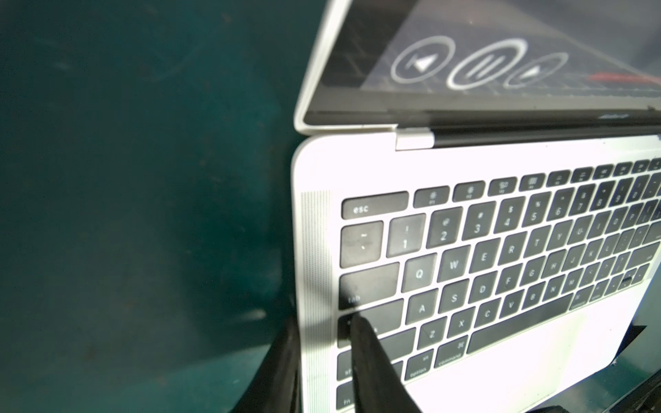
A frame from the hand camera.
Is the spot at 361,128 less than 4 inches out from the lens? Reply YES or NO.
YES
Is the spot at 524,251 at a shallower depth than the spot at 95,263? Reply YES or NO.
NO
camera to the spot at 478,332 distance pls
In inches, please. No need to be exact. Tell me briefly.
About 5 inches.
From this vantage point, how far off is the spot at 509,210, in inches? No need to be exact. Tell me briefly.
Around 4 inches.
Report the depth value at the spot at 233,335. In inches, please. No need to be exact. Tell me briefly.
The spot at 233,335 sits about 3 inches away.
